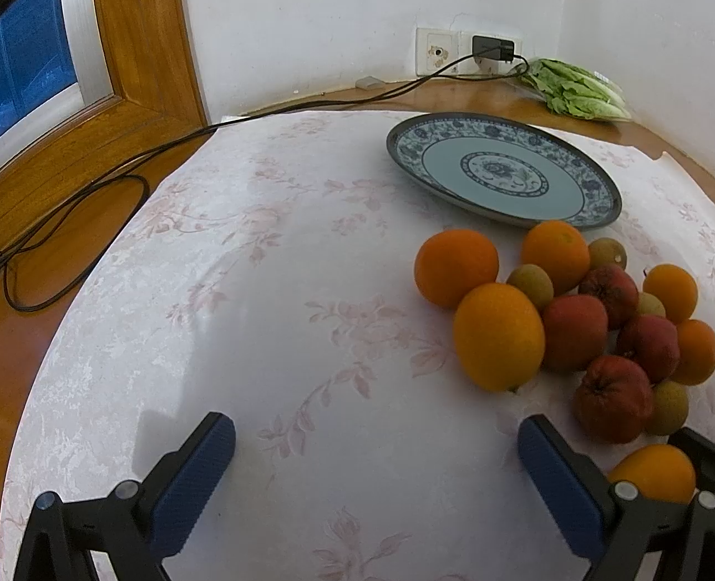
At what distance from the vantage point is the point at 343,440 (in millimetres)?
108

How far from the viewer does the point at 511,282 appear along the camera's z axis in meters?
0.129

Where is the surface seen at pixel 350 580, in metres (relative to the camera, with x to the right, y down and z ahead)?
(-0.004, 0.086, 0.075)

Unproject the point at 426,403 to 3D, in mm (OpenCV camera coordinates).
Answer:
(25, 40, 116)

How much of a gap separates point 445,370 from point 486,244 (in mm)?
53

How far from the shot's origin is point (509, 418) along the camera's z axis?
0.358 ft

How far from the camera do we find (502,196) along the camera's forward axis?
201 mm

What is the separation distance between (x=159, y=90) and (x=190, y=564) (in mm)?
435

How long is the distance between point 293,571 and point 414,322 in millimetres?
106

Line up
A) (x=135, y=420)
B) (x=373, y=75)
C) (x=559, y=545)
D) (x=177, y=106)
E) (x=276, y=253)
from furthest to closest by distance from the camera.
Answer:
(x=373, y=75)
(x=177, y=106)
(x=276, y=253)
(x=135, y=420)
(x=559, y=545)

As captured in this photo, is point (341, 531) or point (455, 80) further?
point (455, 80)

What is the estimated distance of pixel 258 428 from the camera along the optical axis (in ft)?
0.365

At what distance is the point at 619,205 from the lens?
17.5 centimetres

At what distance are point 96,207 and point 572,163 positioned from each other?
443 millimetres

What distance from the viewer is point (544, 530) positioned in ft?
0.258

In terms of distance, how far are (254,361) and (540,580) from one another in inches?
5.29

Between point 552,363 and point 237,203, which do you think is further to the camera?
point 237,203

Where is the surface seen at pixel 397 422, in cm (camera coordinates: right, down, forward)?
(1.4, 4.6, 11.2)

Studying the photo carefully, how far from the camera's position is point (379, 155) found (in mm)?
251

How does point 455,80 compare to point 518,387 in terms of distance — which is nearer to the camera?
point 518,387

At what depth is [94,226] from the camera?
0.778ft

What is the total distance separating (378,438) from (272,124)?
336mm

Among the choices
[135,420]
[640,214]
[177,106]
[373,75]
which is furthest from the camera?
[373,75]
